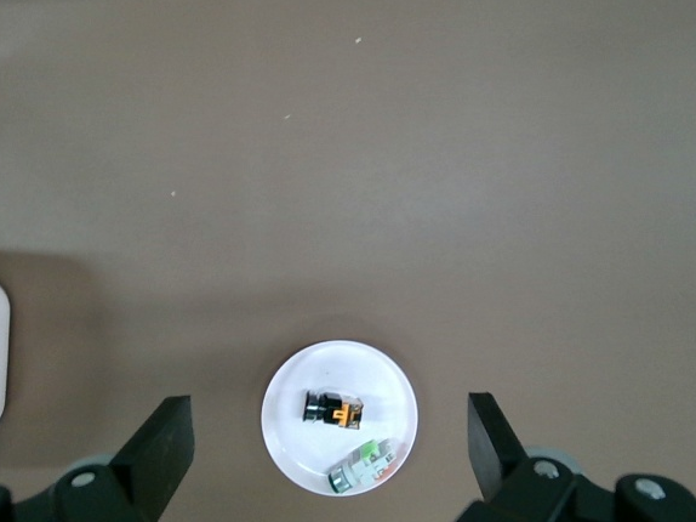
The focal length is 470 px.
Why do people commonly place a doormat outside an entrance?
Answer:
It allows people to wipe dirt and moisture from their shoes before entering.
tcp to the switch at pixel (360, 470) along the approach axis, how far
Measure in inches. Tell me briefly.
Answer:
13.5 in in the pointing direction.
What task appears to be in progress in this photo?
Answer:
Possibly picking or placing small parts
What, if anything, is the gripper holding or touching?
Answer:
Nothing
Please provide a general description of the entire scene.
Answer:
A round white plate rests on a plain greyish-brown surface and carries two small objects, one black and orange and the other whitish with a green part. Two dark gripper fingers extend into view from the lower corners. Part of a white object is visible at the left edge, and the rest of the surface is largely empty apart from a few tiny specks.
